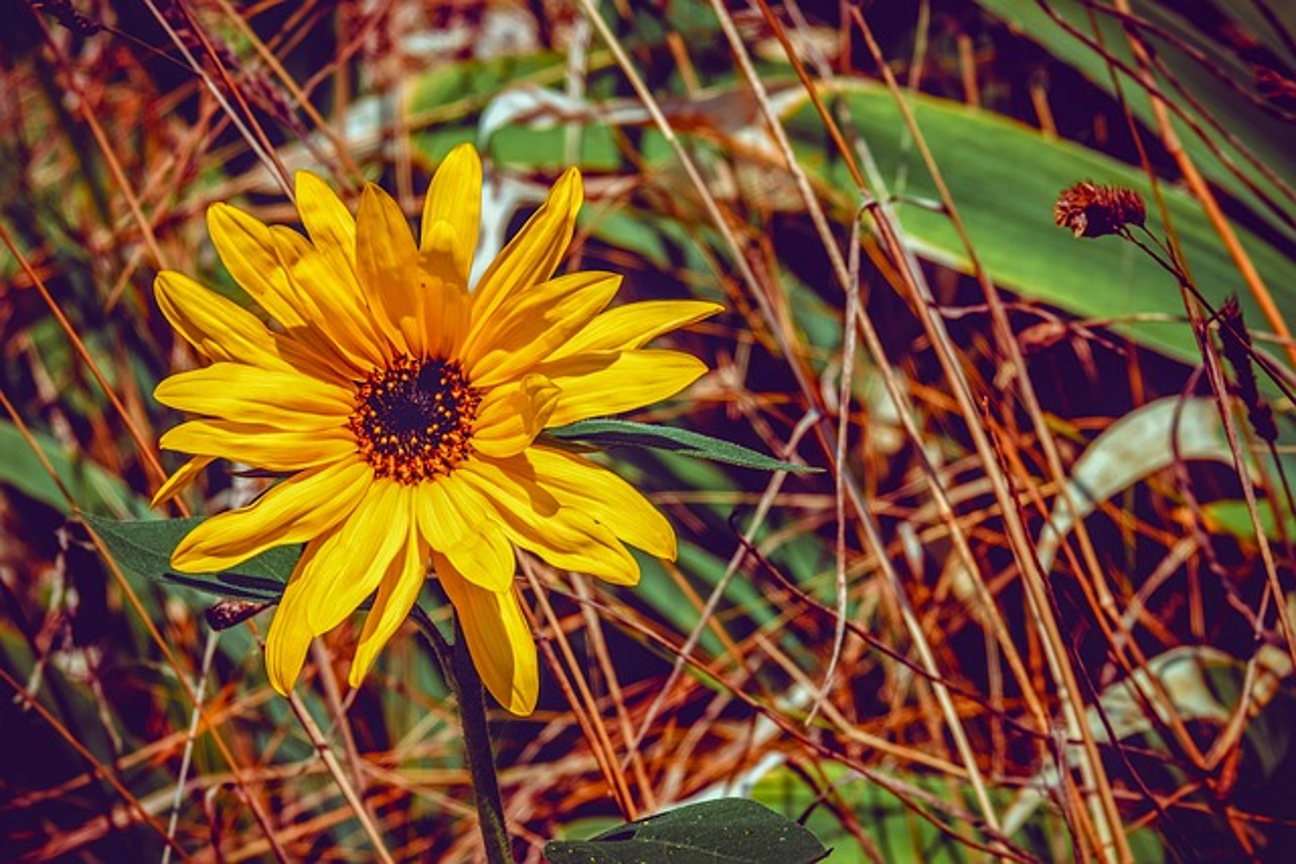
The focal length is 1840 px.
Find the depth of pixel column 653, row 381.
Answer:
about 11.3 inches
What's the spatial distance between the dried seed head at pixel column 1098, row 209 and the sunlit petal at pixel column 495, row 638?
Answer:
about 4.6 inches
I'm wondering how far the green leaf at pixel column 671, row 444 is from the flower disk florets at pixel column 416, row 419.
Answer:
about 1.9 inches
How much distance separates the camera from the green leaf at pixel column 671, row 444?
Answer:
about 10.8 inches
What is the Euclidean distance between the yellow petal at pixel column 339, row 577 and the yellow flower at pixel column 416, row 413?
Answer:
about 1.3 inches
